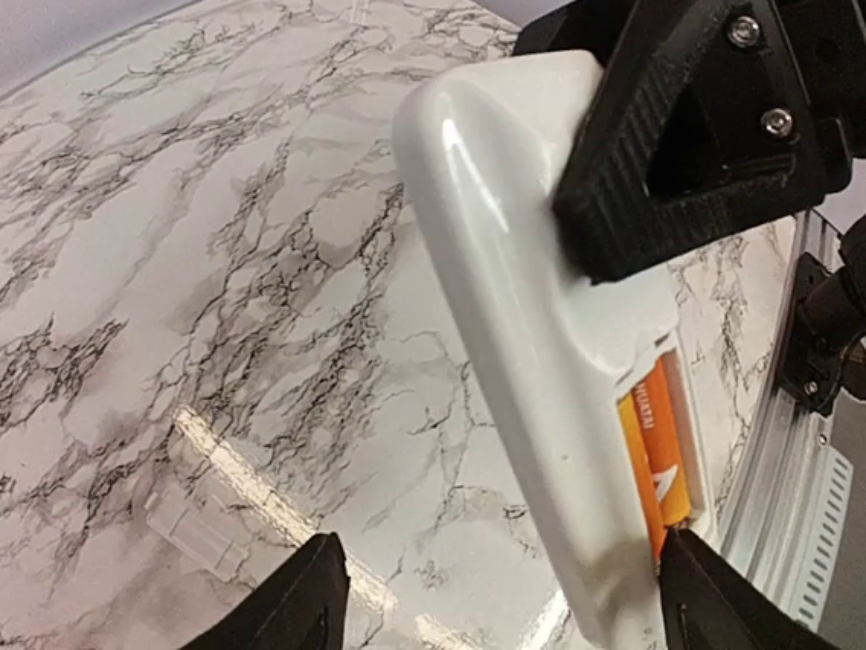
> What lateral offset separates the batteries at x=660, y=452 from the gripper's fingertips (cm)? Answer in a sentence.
Seen from the wrist camera, the batteries at x=660, y=452 is offset from the fingertips by 3.3 cm right.
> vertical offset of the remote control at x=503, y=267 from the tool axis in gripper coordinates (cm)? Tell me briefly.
Go 5.9 cm up.
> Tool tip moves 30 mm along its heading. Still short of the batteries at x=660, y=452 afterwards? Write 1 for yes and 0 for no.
0
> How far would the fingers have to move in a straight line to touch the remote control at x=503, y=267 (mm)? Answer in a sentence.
From the end effector fingertips to the remote control at x=503, y=267 it is 60 mm.
